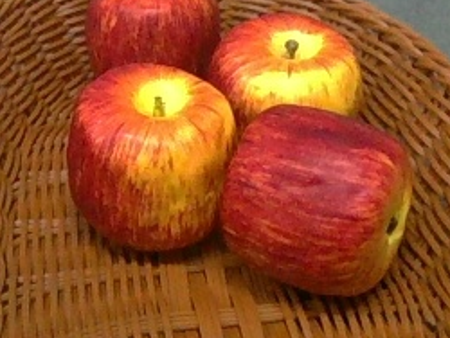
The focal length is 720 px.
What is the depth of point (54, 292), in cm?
27.3
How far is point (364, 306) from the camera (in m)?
0.27
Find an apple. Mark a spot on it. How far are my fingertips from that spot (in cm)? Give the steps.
Where the fingertips would meet: at (187, 228), depth ≈ 10.2 cm
Apple: at (317, 184), depth ≈ 24.2 cm
Ahead = object depth - fingertip depth = 24.2 - 10.2 = 14.0 cm
Right of the fingertips ≈ 5.6 cm
Down from the fingertips ≈ 1.5 cm
Straight-line distance = √(ahead² + right² + down²) = √(14.0² + 5.6² + 1.5²) = 15.2 cm
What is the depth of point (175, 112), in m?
0.27
